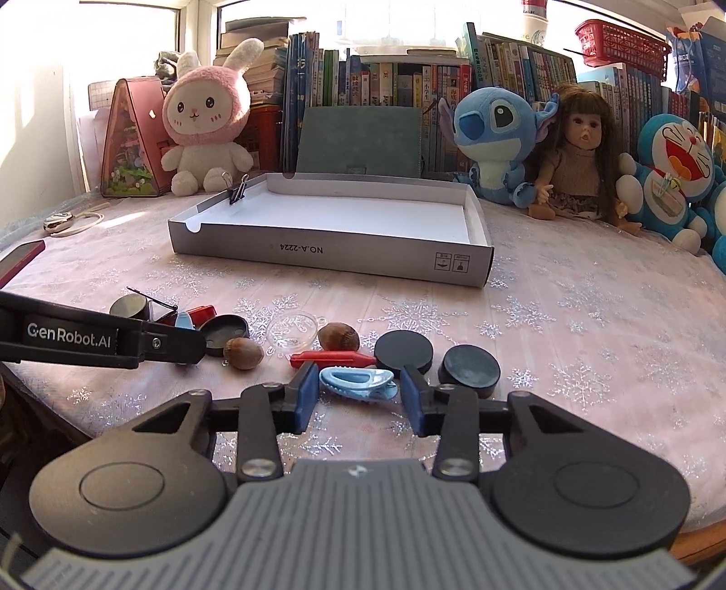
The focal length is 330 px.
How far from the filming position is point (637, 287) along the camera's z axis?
26.2cm

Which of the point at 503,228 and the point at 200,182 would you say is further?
the point at 200,182

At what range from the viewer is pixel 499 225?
0.391 m

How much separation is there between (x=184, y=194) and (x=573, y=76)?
762 mm

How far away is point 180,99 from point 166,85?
0.852ft

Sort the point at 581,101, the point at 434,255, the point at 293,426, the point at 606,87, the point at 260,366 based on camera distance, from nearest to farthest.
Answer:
1. the point at 293,426
2. the point at 260,366
3. the point at 434,255
4. the point at 581,101
5. the point at 606,87

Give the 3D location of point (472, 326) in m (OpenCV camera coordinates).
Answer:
(0.075, 0.025, 0.214)

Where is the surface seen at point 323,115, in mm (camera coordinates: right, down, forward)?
(-63, -311, 548)

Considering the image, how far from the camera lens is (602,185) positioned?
1.384 feet

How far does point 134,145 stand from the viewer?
1.641 feet

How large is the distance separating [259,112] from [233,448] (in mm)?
596

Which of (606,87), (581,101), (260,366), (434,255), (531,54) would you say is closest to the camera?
(260,366)

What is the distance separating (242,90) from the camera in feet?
1.564

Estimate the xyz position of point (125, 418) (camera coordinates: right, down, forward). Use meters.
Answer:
(-0.122, 0.068, 0.137)

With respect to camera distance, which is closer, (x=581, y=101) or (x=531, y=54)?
(x=581, y=101)

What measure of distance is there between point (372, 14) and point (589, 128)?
0.649 meters

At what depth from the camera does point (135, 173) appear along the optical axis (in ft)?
1.727

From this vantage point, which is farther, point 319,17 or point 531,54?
point 319,17

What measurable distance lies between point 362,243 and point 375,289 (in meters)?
0.037

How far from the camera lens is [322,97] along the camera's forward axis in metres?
0.571

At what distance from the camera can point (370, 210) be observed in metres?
0.409

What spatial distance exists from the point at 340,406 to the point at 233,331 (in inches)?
3.58

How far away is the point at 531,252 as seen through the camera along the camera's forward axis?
0.324 meters
